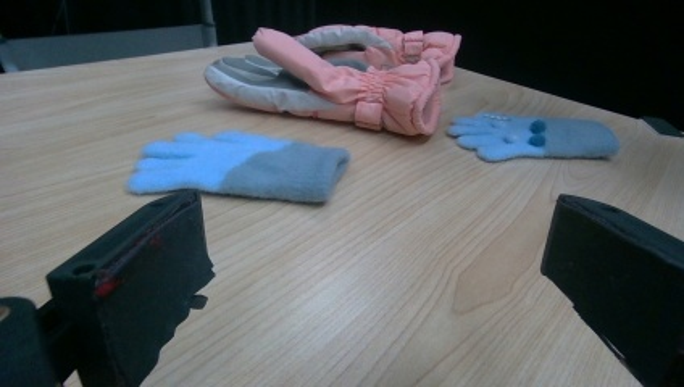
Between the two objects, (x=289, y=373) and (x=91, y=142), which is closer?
(x=289, y=373)

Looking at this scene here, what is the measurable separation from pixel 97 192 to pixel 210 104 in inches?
5.89

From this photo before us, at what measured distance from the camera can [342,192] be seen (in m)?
0.226

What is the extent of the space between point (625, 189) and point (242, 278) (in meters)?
0.269

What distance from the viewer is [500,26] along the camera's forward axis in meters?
0.521

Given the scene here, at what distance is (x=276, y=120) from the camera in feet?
1.017

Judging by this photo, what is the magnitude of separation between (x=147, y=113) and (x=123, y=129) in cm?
3.3

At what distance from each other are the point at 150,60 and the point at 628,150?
0.522 meters

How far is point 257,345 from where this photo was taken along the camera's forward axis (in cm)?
13.7

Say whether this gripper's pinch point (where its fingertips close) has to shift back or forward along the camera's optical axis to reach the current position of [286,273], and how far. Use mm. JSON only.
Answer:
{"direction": "forward", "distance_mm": 54}

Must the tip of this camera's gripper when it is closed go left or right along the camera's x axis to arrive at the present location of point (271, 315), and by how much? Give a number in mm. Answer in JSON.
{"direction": "left", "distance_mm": 39}

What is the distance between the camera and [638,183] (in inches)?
10.28

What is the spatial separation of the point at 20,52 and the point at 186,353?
1641 millimetres

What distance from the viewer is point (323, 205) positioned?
21.3 centimetres

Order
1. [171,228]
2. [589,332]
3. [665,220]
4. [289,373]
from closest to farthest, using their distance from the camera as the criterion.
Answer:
[171,228], [289,373], [589,332], [665,220]

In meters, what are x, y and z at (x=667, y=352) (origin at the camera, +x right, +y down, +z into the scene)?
(0.056, 0.028, 0.061)

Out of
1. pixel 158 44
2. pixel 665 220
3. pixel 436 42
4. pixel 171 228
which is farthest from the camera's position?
pixel 158 44

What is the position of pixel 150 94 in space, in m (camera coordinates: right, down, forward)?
(-0.187, -0.098, 0.340)

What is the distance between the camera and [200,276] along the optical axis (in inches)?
3.17

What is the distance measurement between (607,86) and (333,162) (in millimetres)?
415

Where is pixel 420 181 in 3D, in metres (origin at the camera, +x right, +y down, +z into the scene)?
(0.054, -0.009, 0.243)

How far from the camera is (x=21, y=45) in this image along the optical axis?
1.229 metres

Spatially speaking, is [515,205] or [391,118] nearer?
[515,205]

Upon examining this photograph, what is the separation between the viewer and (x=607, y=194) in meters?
0.244

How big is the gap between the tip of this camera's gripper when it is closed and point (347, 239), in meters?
0.079

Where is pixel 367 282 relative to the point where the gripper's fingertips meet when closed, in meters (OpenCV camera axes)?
(0.002, 0.035, 0.053)

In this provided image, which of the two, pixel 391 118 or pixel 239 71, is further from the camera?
pixel 239 71
